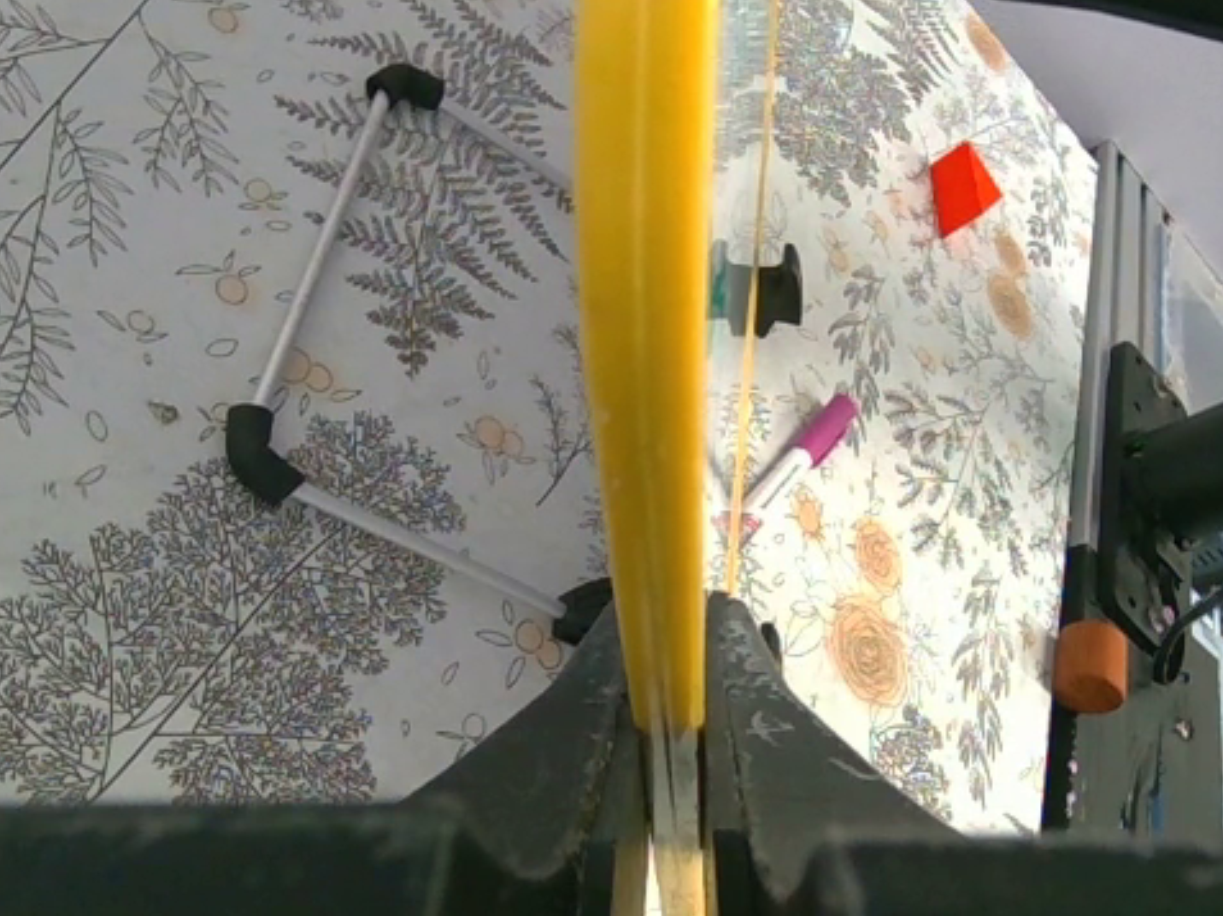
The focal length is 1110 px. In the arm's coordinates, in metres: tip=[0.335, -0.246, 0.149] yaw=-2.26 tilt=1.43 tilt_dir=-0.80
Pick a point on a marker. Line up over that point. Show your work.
Marker: at (806, 455)
Spot straight below the gripper: (279, 810)
Offset right in the picture ≈ 0.168 m
Offset up in the picture ≈ 0.154 m
Picture right, in the arm's axes = (cos(yaw), sin(yaw)) = (cos(-2.26), sin(-2.26)) = (-0.636, -0.772)
Picture up, in the arm's axes = (-sin(yaw), cos(yaw)) = (0.772, -0.636)
Move = offset right × picture right + offset up × picture up = 0.168 × (-0.636, -0.772) + 0.154 × (0.772, -0.636) = (0.012, -0.228) m
New position = tip + move = (0.335, -0.246) + (0.012, -0.228) = (0.347, -0.474) m
Length of the move = √(0.012² + (-0.228)²) = 0.228 m
Lined up before the move (within 0.02 m)? 0.228 ≥ 0.02, so no
